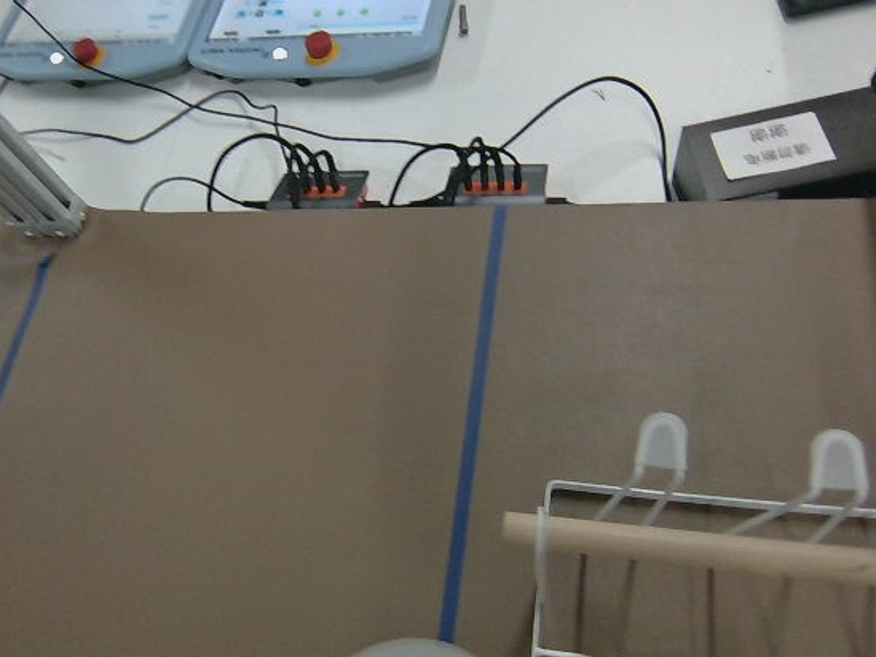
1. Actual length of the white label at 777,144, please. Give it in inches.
approximately 3.1 inches
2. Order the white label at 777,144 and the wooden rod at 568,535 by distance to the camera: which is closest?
the wooden rod
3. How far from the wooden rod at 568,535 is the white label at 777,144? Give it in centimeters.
approximately 45.1 centimeters
